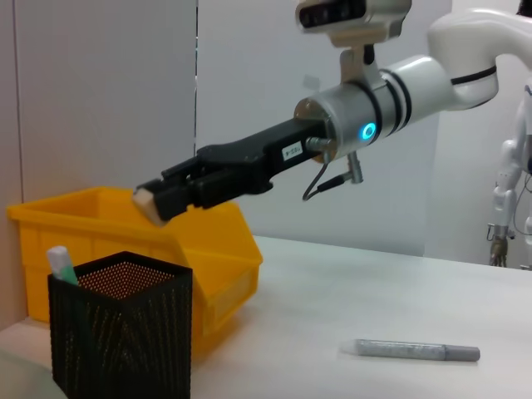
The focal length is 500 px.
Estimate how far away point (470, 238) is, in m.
2.53
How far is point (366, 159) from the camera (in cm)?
82.6
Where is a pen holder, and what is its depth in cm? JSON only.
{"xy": [120, 326], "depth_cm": 31.9}
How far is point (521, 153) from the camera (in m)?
2.19
